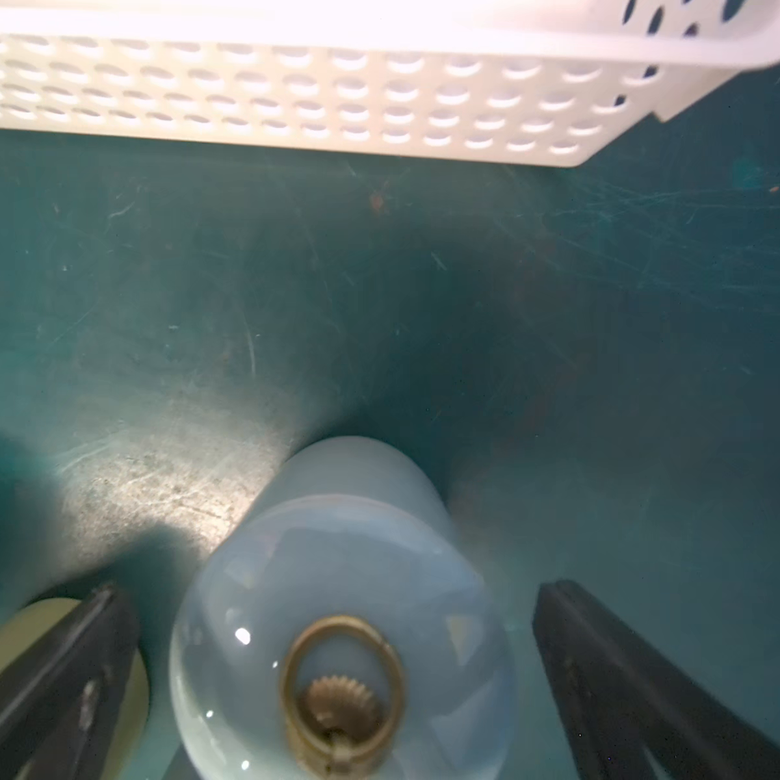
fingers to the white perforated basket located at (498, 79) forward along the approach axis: 3.4 in
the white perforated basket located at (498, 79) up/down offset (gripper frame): up 4.0 in
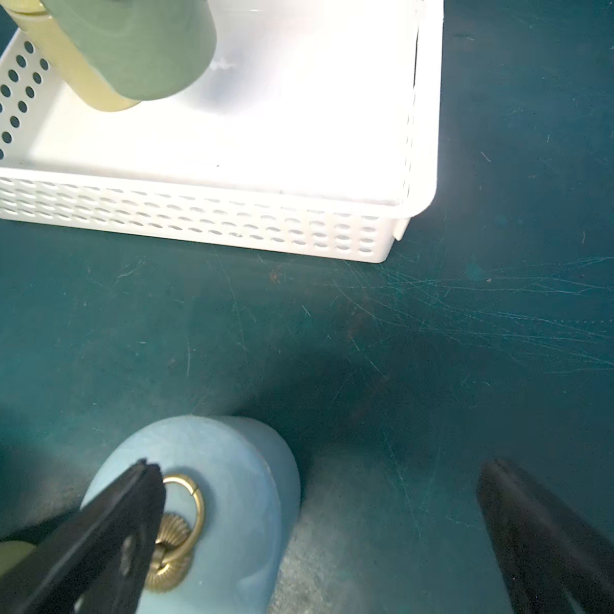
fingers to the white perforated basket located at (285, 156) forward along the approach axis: 9.7 in
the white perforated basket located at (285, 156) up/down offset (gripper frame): up 2.2 in
